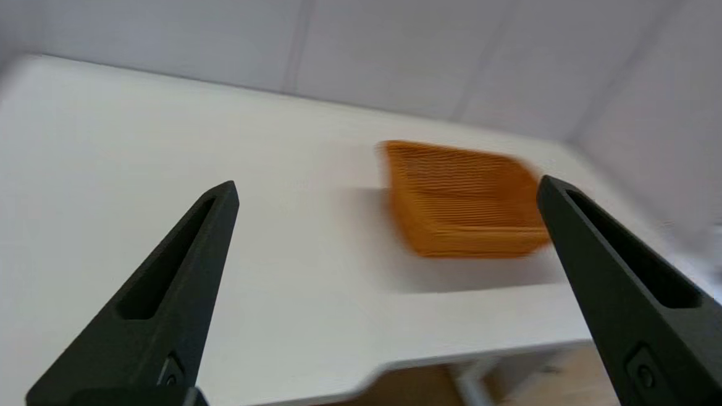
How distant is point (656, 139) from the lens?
0.895 meters

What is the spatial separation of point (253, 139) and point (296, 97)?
185mm

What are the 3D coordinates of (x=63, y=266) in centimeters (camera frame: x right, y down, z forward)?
(-27.8, 5.9, 37.0)

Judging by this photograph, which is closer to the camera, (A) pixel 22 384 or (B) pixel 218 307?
(A) pixel 22 384

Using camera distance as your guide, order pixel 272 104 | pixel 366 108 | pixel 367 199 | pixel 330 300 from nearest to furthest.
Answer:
pixel 330 300 < pixel 367 199 < pixel 272 104 < pixel 366 108

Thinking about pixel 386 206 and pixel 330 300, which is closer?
pixel 330 300

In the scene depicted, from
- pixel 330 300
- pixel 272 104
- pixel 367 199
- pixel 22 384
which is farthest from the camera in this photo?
pixel 272 104

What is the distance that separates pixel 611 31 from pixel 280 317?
0.929 metres

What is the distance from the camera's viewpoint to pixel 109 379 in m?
0.061

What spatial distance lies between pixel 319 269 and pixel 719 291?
76.0 centimetres

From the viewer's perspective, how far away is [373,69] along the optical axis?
781 millimetres

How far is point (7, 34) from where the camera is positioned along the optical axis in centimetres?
57.6

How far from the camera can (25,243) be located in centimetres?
37.5

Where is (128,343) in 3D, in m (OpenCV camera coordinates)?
(-0.039, 0.024, 0.067)

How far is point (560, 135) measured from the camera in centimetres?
105.0

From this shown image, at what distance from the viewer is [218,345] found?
0.360 meters

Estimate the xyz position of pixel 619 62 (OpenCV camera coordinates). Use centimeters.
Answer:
(60.9, -33.2, 93.3)

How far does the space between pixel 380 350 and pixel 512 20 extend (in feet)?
2.280

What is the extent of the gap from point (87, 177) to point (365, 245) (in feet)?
1.110

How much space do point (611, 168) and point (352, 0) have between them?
74.6 centimetres

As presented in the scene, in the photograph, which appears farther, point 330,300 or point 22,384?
point 330,300

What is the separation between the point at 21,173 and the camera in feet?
1.421

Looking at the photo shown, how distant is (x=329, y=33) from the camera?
2.324 ft
